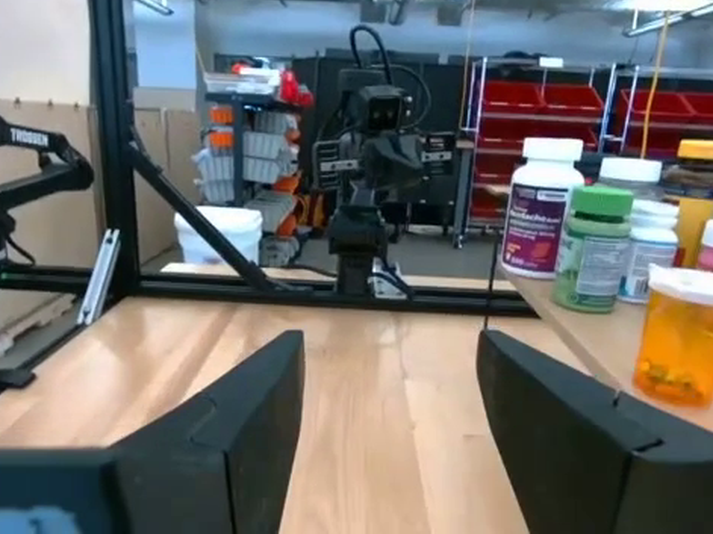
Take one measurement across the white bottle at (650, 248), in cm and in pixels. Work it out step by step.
Real size: about 8.5 cm
Edges: (643, 301), (658, 201)
Apparent size = sqrt((658 - 643)^2 + (301 - 201)^2) = 101 px
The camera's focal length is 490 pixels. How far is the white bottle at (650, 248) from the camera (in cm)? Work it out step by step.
Distance from the camera = focal length * real size / apparent size = 490 * 8.5 / 101 = 41.2 cm
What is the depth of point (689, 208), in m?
0.433
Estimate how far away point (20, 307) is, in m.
2.383
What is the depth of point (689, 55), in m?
4.259
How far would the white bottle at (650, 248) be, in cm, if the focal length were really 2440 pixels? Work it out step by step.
Distance from the camera = focal length * real size / apparent size = 2440 * 8.5 / 101 = 205.3 cm
